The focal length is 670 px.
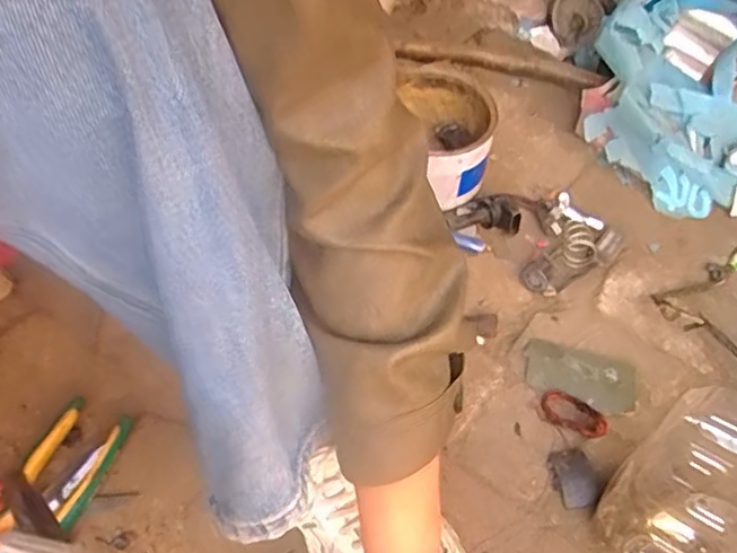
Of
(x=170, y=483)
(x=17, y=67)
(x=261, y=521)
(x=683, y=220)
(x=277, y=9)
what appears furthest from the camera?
(x=683, y=220)

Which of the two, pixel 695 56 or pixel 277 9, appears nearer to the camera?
pixel 277 9

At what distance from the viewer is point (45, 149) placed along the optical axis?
0.267m

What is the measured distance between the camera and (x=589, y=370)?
2.208 feet

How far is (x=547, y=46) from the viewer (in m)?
1.053

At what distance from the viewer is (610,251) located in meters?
0.770

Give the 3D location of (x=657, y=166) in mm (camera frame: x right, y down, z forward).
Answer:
(352, -127, 811)

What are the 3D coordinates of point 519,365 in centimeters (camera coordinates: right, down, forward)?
(16.2, 9.8, 69.2)

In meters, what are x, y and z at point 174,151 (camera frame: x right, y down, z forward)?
(-0.072, -0.045, 0.268)

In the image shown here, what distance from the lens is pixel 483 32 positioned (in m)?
1.003

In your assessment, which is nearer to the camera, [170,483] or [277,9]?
[277,9]

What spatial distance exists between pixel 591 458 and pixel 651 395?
102mm

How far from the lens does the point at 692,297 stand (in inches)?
29.67

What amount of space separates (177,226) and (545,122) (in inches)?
28.70

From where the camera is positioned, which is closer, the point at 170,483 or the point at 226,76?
the point at 226,76

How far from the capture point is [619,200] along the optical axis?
0.842 m

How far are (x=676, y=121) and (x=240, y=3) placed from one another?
0.700m

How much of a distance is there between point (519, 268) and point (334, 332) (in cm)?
44.6

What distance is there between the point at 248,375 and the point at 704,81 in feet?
2.567

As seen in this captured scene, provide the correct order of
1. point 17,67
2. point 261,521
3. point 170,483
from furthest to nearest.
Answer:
point 170,483
point 261,521
point 17,67

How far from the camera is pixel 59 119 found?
0.258 metres

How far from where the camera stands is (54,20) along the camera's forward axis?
23.6cm

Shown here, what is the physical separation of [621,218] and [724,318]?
0.176m
